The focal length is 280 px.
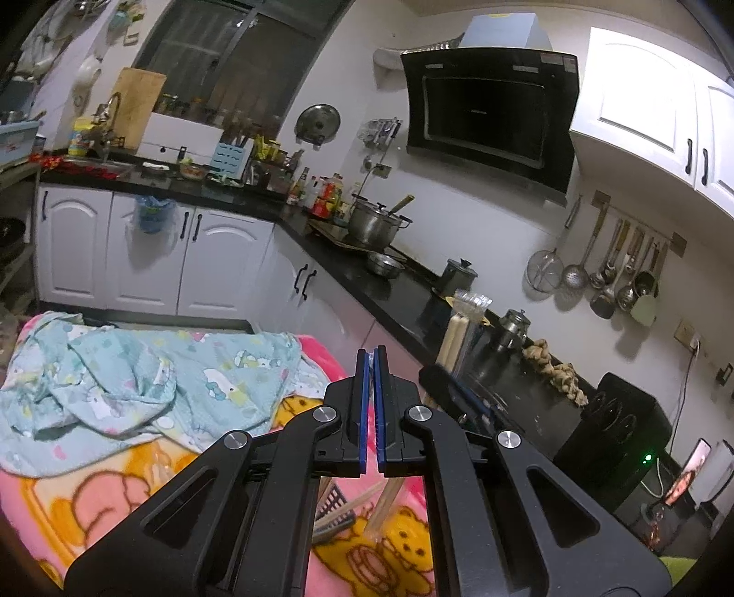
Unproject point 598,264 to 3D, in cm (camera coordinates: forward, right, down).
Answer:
(76.2, 83.7, -9.9)

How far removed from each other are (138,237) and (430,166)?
1.48 metres

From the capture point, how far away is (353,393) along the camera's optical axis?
9.2cm

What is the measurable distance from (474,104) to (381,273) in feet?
2.75

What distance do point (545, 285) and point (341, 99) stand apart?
1722mm

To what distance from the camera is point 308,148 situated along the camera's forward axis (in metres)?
1.71

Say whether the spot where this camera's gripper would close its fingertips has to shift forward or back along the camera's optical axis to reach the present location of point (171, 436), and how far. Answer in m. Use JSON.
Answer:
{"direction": "forward", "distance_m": 0.187}

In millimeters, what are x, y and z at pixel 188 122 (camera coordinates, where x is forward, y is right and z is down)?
(1189, -1046, -992)

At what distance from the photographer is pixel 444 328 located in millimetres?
801

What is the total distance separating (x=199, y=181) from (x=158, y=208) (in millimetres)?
463

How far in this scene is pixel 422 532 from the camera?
349mm

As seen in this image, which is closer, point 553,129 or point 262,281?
point 553,129

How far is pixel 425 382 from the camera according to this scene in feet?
0.54

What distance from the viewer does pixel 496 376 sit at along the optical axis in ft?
2.08

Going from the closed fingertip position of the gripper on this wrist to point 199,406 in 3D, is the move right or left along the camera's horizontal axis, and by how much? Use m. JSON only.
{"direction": "left", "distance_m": 0.273}

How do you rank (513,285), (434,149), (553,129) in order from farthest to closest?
1. (434,149)
2. (513,285)
3. (553,129)

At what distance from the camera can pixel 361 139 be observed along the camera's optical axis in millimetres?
1776

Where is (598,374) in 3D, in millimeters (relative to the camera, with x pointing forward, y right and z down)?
(731, 833, 294)

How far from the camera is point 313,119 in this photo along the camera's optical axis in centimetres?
158.5

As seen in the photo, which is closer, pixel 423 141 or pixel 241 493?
pixel 241 493

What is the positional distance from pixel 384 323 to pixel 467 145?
90.3cm

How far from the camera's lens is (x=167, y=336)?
50.7 cm

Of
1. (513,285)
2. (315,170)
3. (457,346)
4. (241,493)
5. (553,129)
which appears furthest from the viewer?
(315,170)

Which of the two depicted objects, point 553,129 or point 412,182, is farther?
point 412,182

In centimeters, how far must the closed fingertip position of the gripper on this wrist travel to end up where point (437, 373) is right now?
5.4

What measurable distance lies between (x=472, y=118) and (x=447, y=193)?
0.40 meters

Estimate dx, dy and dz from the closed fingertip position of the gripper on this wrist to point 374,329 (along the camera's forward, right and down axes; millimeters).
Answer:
(651, 20, 68)
